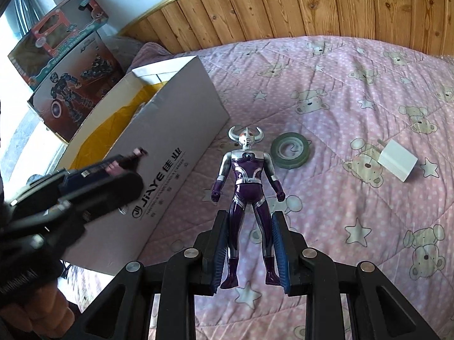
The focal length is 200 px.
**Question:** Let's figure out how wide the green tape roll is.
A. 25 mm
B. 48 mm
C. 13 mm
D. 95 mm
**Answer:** B. 48 mm

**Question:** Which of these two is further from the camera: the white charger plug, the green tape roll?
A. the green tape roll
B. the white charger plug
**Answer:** A. the green tape roll

